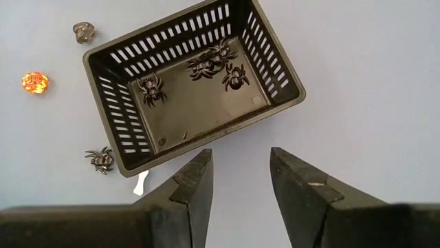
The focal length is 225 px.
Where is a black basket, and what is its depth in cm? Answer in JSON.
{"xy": [279, 76], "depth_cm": 19.1}
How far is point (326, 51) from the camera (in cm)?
23.3
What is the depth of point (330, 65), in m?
0.231
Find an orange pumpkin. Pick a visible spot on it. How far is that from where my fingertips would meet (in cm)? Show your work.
Where the fingertips would meet: pixel (240, 162), depth ≈ 10.9 cm
Orange pumpkin: pixel (34, 82), depth ≈ 23.8 cm
Forward = object depth - fingertip depth = 23.8 - 10.9 = 12.9 cm
Right of the fingertips ≈ -20.8 cm
Down from the fingertips ≈ -6.3 cm
Distance = √(forward² + right² + down²) = √(12.9² + (-20.8)² + (-6.3)²) = 25.3 cm
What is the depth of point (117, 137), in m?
0.180
